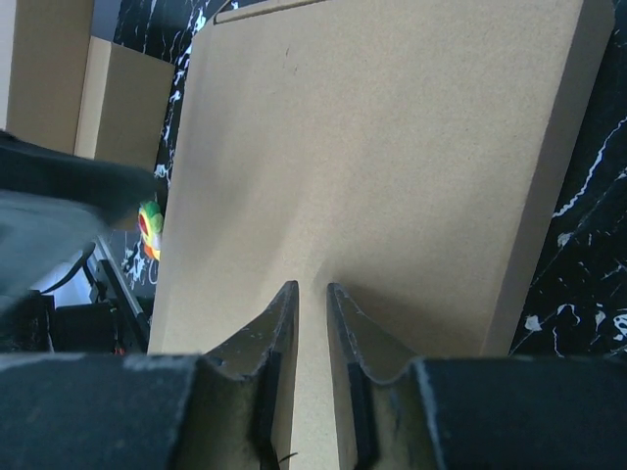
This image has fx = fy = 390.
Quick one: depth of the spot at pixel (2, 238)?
0.137 m

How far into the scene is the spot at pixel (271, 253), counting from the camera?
0.178 m

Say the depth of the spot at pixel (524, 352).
0.158 m

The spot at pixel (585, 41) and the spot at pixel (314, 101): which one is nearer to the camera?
the spot at pixel (585, 41)

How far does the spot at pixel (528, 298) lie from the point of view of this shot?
0.158 m

